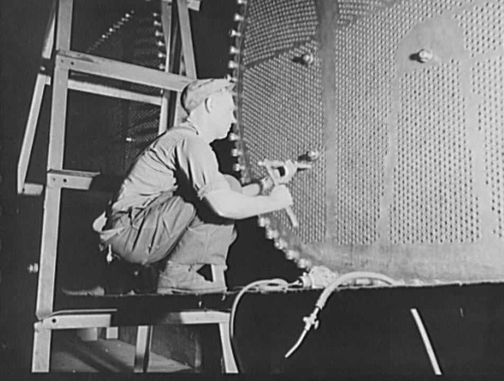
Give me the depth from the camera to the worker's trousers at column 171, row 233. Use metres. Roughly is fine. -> Roughly 4.41 m.
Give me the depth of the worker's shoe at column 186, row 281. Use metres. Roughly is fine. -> Roughly 4.46 m.
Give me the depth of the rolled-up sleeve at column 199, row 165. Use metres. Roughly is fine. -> Roughly 4.30 m.
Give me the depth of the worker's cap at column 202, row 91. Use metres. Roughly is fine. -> Roughly 4.55 m.
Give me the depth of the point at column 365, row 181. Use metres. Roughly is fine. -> Roughly 4.29 m.
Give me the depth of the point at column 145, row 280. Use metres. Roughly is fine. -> Roughly 4.69 m.
